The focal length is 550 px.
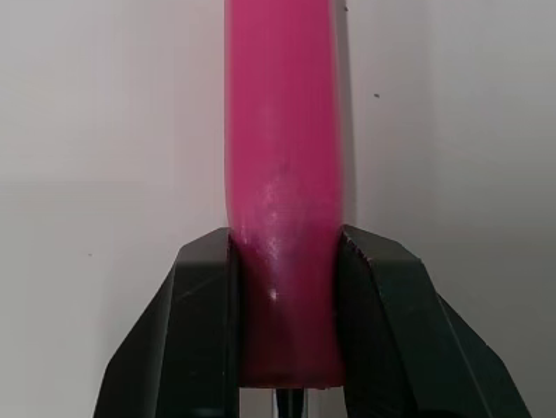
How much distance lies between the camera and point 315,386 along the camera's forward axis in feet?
0.279

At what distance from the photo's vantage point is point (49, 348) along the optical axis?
9.5 cm

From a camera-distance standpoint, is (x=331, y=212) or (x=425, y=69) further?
(x=425, y=69)

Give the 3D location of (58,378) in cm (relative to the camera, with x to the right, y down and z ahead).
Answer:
(-3.8, 2.9, 9.4)

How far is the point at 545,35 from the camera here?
0.408ft

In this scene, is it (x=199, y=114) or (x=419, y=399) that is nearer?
(x=419, y=399)

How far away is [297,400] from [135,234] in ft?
0.132

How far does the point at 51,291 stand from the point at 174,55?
5.1cm

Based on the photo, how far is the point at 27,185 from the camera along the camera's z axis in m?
0.100

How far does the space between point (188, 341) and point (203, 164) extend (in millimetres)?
46

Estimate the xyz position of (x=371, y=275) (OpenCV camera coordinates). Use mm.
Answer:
(12, 9, 75)

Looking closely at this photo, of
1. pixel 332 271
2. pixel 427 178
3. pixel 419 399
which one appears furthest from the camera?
pixel 427 178

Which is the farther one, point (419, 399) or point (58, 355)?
point (58, 355)

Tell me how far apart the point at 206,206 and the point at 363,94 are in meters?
0.040

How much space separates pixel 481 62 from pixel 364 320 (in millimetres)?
71

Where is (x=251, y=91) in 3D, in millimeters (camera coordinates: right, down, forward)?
(-5, -20, 95)

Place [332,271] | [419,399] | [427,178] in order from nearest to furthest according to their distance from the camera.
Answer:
[419,399], [332,271], [427,178]

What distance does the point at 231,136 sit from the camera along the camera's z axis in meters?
0.096

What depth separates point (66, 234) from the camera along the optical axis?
0.099 metres

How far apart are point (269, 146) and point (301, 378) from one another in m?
0.037

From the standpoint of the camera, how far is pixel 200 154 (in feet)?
0.342

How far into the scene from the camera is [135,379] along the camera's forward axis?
0.063m

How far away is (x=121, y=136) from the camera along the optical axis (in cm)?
10.3
